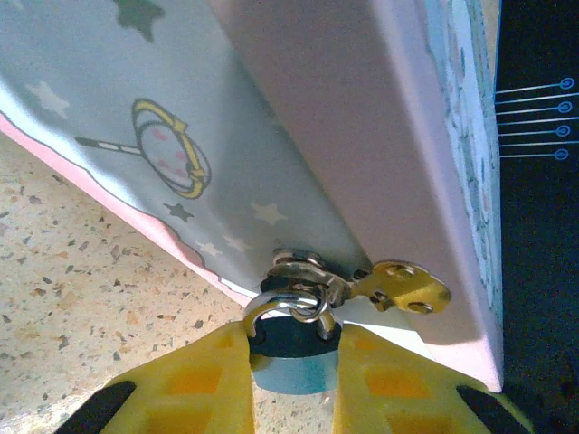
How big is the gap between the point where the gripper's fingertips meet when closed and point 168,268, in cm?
5.3

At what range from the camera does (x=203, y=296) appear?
13.3 centimetres

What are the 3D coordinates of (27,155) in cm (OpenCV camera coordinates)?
(-6.6, -1.5, 8.7)

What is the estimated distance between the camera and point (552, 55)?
21.97 inches

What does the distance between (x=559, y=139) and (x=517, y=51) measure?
6.59 inches

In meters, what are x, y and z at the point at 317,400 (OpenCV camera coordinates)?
(0.016, 0.105, 0.199)

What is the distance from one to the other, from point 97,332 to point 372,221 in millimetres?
89

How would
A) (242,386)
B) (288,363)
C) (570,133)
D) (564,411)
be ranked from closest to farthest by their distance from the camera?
1. (242,386)
2. (288,363)
3. (564,411)
4. (570,133)

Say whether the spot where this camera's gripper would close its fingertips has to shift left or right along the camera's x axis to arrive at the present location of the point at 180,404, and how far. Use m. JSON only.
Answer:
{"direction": "left", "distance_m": 0.019}

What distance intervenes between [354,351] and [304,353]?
0.045 feet

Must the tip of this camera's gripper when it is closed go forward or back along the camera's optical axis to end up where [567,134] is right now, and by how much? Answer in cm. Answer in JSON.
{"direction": "forward", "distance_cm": 44.9}

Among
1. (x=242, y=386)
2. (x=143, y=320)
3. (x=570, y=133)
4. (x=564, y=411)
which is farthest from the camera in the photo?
(x=570, y=133)

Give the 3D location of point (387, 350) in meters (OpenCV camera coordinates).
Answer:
(0.021, 0.029, 0.076)

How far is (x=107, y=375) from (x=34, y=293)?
0.112ft

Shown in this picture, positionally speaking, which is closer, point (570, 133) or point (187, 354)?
point (187, 354)

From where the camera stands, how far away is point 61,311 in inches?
3.76

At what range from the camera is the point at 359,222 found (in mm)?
63

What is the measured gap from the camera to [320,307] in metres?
0.082

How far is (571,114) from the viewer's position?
21.29 inches

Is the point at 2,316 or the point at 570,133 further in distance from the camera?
the point at 570,133

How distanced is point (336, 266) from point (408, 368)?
0.025 m

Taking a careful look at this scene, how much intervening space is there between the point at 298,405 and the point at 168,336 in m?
0.098

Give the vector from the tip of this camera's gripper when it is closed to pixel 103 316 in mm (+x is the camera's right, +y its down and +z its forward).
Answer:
(-57, -4, 11)

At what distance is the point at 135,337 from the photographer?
113 millimetres

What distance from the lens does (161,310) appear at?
0.120 metres

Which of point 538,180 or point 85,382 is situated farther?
point 538,180

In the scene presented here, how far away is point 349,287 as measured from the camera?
0.274 feet
